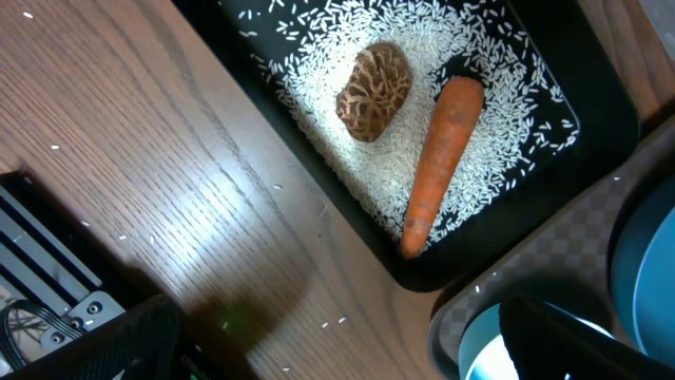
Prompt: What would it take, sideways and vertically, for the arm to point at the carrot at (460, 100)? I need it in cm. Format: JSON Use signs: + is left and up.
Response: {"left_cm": -7.8, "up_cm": 2.7}

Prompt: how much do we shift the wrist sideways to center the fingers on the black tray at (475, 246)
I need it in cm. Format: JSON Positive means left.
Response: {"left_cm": -10.3}

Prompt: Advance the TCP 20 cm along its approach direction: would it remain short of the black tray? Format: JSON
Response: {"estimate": false}

